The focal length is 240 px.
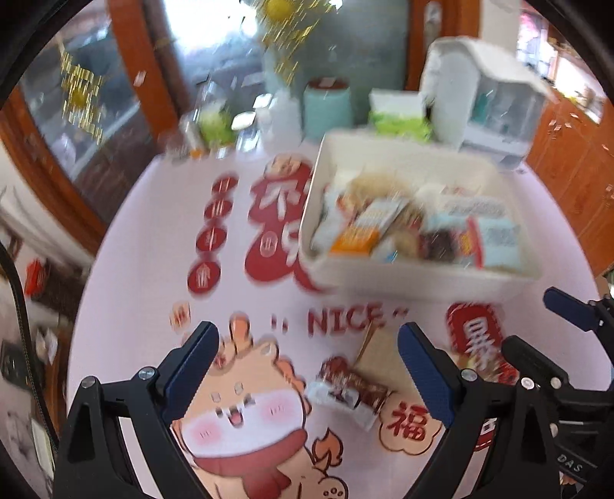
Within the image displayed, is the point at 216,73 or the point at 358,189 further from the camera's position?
the point at 216,73

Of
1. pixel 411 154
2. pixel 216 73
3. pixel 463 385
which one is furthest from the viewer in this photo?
pixel 216 73

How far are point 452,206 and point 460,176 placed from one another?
0.14 metres

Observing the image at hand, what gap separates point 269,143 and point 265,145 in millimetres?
11

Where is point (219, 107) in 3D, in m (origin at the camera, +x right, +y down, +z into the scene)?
(-0.180, -0.320, 0.394)

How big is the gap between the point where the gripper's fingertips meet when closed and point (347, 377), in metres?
0.14

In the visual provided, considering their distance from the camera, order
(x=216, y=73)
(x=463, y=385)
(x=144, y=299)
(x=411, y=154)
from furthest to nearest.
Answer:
(x=216, y=73), (x=411, y=154), (x=144, y=299), (x=463, y=385)

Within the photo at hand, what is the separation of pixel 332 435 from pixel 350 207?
0.27 meters

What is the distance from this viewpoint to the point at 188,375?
0.07 metres

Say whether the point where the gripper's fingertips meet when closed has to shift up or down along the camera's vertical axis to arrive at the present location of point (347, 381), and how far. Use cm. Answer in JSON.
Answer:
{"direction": "down", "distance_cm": 9.2}

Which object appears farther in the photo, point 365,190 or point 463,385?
point 365,190

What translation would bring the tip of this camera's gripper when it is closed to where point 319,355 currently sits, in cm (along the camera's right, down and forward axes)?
(1.6, 6.9, 11.4)

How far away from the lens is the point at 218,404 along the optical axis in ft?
0.71

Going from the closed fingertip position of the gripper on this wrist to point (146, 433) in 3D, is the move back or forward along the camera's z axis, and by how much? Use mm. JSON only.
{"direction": "back", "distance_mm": 91}

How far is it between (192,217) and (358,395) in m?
0.37

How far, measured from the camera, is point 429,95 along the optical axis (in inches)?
15.00

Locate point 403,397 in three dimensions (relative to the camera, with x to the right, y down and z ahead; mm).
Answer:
(105, 148, 208)

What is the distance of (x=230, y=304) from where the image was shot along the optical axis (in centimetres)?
28.5

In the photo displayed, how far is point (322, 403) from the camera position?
0.21m

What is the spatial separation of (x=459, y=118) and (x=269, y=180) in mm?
398

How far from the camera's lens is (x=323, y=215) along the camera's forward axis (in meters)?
0.32

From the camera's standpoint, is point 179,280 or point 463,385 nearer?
point 463,385

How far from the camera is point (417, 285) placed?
0.23m

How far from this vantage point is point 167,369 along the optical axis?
0.07 metres

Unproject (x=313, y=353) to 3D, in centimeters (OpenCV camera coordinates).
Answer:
(0.9, 10.2, 24.6)

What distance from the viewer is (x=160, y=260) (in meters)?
0.33

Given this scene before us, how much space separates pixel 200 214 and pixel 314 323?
270 mm
